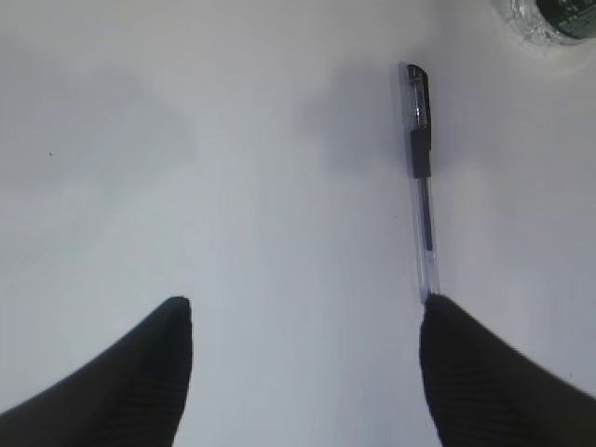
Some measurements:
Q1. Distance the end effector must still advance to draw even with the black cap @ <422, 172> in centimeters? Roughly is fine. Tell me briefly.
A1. 17 cm from the fingertips.

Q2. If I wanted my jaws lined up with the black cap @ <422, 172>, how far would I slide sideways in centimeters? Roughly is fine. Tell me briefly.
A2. Roughly 7 cm right.

